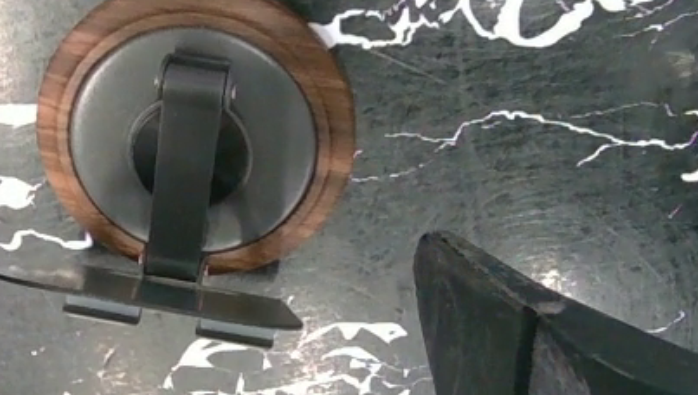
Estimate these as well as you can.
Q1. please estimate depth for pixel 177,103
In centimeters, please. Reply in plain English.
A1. About 19.4 centimetres from the camera.

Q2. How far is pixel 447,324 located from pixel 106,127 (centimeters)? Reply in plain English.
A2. 12.4 centimetres

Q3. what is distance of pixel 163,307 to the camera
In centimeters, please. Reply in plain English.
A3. Maybe 21.7 centimetres.

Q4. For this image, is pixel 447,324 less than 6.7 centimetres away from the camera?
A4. No

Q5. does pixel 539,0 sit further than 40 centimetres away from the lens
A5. No

